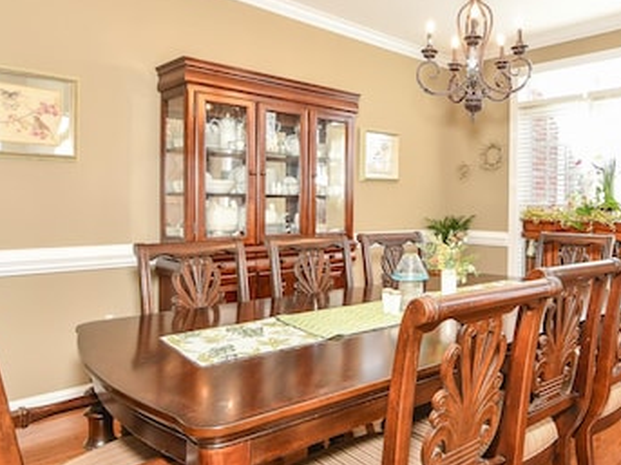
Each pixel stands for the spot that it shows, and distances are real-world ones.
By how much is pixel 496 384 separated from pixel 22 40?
9.74 feet

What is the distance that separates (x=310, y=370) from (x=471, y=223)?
379 cm

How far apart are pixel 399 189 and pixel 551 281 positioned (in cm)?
355

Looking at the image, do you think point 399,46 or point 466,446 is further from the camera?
point 399,46

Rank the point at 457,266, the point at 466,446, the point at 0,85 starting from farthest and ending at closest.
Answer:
the point at 0,85 → the point at 457,266 → the point at 466,446

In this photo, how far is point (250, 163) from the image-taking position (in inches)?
132

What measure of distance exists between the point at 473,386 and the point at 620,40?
381 centimetres

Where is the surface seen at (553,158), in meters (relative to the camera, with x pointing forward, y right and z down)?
(4.23, 2.17, -0.66)

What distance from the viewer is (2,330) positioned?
3.07 meters

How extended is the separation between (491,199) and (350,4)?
2218mm

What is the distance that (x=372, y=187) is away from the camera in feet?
14.7

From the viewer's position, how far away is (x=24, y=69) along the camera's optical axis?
2.99 m

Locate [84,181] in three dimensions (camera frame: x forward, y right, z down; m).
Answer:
(3.22, -1.23, -0.30)

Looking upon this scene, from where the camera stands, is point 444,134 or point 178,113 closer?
point 178,113

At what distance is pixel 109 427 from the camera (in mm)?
1827

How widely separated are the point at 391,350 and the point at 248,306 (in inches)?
33.2

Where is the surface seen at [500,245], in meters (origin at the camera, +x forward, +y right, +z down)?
(4.66, 1.82, 0.13)

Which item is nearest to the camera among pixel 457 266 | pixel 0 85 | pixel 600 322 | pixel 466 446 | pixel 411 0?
pixel 466 446

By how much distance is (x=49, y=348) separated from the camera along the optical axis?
320cm

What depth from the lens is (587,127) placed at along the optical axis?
156 inches

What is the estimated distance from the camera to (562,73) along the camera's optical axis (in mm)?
4143

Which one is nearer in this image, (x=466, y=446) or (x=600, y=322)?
(x=466, y=446)

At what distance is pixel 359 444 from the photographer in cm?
158
